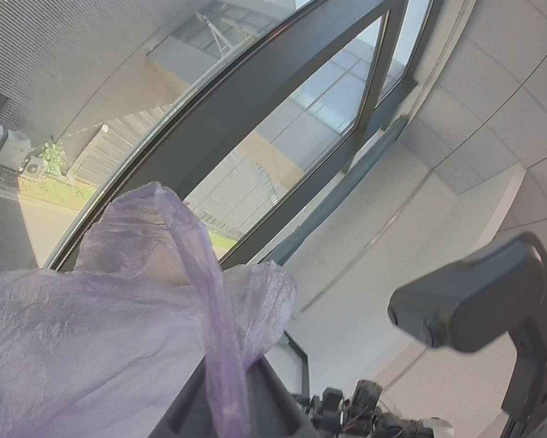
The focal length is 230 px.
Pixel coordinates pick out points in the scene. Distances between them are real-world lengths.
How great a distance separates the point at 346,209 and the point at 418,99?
152.8 centimetres

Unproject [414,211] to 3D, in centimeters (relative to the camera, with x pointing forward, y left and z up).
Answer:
(277.5, -174.5, 9.6)

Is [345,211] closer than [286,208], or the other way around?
[286,208]

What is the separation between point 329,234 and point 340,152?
4.032 ft

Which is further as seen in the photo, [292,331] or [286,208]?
[292,331]

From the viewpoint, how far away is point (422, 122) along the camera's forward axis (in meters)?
2.463

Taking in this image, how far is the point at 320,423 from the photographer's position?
1.214 feet

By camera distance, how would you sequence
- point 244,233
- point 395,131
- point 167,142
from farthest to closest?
point 395,131 → point 244,233 → point 167,142

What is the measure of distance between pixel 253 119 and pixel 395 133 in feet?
8.792

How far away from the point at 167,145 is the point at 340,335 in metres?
2.777

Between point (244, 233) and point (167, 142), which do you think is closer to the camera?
point (167, 142)

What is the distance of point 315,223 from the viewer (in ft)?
8.807

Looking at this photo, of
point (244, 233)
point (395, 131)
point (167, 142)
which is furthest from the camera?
point (395, 131)

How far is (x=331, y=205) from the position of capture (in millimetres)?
2704

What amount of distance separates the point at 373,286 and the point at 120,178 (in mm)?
2788

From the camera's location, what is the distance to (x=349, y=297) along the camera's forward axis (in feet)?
8.892

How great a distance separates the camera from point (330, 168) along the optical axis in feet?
6.885

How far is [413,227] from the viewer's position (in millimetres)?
2728

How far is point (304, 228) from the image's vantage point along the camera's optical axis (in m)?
2.656

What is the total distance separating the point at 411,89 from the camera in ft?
6.701

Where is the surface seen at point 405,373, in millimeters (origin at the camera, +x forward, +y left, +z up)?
(2655, -1843, -1998)

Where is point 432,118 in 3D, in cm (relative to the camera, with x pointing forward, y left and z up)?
(229.0, -176.8, 107.4)

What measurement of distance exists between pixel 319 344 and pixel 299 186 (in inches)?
75.02
